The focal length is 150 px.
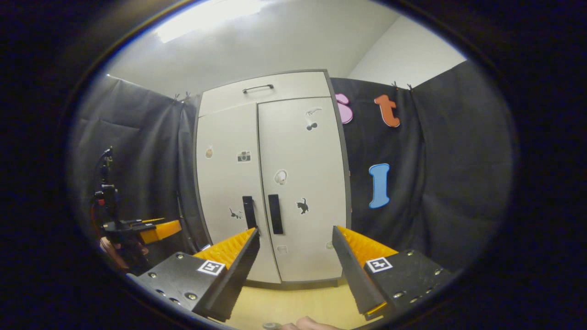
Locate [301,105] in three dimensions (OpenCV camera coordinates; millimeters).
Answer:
(23, -242, 458)

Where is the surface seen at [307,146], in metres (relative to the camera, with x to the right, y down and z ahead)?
(0.042, -0.079, 0.452)

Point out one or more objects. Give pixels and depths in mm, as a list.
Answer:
- drawer handle (258, 88): 472 mm

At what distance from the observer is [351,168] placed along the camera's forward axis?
0.82 meters

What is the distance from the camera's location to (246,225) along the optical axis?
0.45 meters

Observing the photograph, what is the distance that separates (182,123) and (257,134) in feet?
2.68

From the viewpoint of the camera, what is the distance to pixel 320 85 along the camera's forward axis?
461 millimetres

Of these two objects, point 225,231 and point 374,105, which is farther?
point 374,105

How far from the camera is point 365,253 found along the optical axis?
88mm

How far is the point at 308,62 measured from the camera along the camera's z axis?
1.75 meters

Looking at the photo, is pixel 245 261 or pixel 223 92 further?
pixel 223 92

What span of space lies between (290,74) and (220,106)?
0.31m

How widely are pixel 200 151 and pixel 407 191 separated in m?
1.21

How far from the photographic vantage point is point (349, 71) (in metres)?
2.00

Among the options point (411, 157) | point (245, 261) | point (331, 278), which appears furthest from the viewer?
point (411, 157)

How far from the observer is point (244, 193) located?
1.485 ft

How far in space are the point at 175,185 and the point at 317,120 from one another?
97.2cm

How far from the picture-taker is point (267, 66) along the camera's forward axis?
1.72 metres
